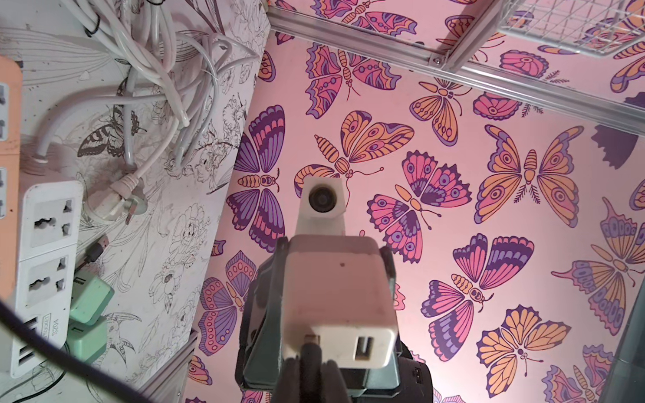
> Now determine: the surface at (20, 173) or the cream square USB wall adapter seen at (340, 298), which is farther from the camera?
That's the surface at (20, 173).
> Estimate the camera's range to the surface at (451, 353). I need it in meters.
It's about 0.675 meters away.
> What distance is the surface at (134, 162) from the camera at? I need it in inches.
Somewhere near 12.7 inches.
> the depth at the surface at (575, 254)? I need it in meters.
Close to 0.655 meters.
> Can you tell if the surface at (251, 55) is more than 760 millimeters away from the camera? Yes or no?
no
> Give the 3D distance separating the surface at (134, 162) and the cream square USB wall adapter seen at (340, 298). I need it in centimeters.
Roughly 31.6 centimeters.
